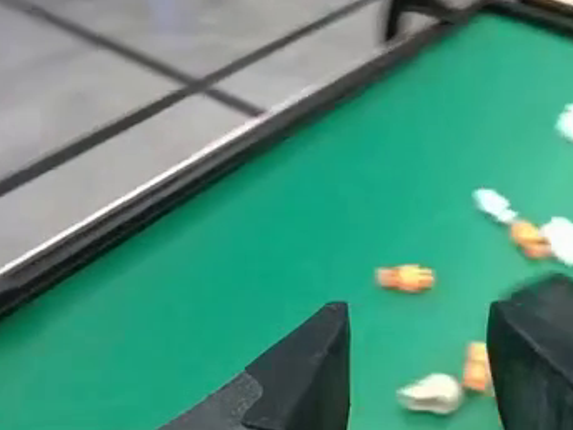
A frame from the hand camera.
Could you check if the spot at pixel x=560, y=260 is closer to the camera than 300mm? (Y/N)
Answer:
N
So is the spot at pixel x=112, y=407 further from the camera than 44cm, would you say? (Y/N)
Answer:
N
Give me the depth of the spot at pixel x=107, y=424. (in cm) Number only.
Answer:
32.1
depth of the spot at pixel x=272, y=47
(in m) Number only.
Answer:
2.289
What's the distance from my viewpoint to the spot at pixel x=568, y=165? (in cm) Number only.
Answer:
48.1
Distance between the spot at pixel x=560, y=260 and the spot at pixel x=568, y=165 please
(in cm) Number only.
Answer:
13.2
